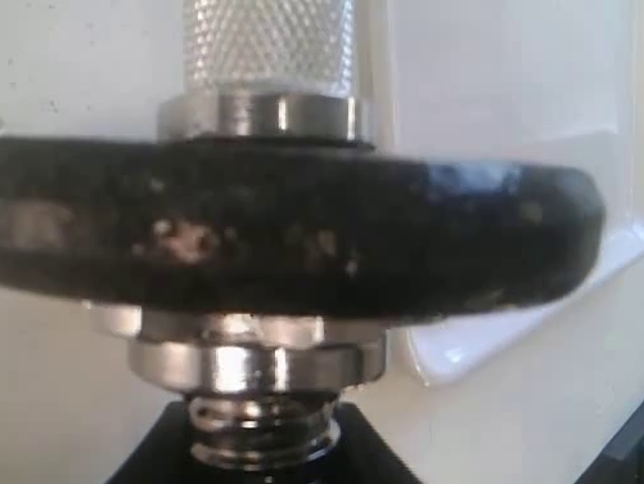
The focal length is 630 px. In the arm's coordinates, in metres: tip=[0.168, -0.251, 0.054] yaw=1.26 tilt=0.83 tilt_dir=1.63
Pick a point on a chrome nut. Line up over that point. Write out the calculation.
Chrome nut: pixel (255, 364)
Going straight down, the gripper lands at: (151, 411)
Error right in the image ~ -0.031 m, after correcting for the viewing angle (in raw pixels, the point is right of the landing spot)
Error up in the image ~ 0.026 m
Image right, in the arm's axes = (cos(yaw), sin(yaw)) = (cos(1.26), sin(1.26)) = (0.306, 0.952)
Image up, in the arm's axes = (-sin(yaw), cos(yaw)) = (-0.952, 0.306)
Move = error right * image right + error up * image up = -0.031 * (0.306, 0.952) + 0.026 * (-0.952, 0.306) = (-0.034, -0.022) m
Goal = tip + move = (0.168, -0.251) + (-0.034, -0.022) = (0.134, -0.273) m
Distance to move = sqrt((-0.034)**2 + (-0.022)**2) = 0.040 m
Already lined up (within 0.02 m)? 0.040 >= 0.02, so no
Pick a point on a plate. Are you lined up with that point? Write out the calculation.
Plate: pixel (255, 237)
Going straight down, the gripper lands at: (151, 411)
Error right in the image ~ -0.046 m, after correcting for the viewing angle (in raw pixels, the point is right of the landing spot)
Error up in the image ~ 0.041 m
Image right, in the arm's axes = (cos(yaw), sin(yaw)) = (cos(1.26), sin(1.26)) = (0.306, 0.952)
Image up, in the arm's axes = (-sin(yaw), cos(yaw)) = (-0.952, 0.306)
Move = error right * image right + error up * image up = -0.046 * (0.306, 0.952) + 0.041 * (-0.952, 0.306) = (-0.053, -0.031) m
Goal = tip + move = (0.168, -0.251) + (-0.053, -0.031) = (0.115, -0.282) m
Distance to move = sqrt((-0.053)**2 + (-0.031)**2) = 0.061 m
Lined up (within 0.02 m)? 0.061 >= 0.02, so no
